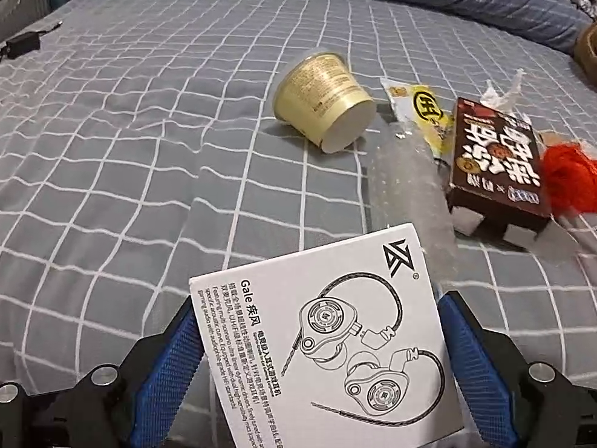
Prompt: Looking at the yellow paper cup, would the white earphone box at (331,356) have to come closer to the camera or go farther from it to end up there?
Response: Farther.

Prompt: In the robot's view, is the yellow paper cup narrower than 1.8 inches? Reply YES or NO.
Response: NO.

Prompt: in the photo, does the yellow paper cup have to go down or up to get to the white earphone box at (331,356)?
Response: Down.

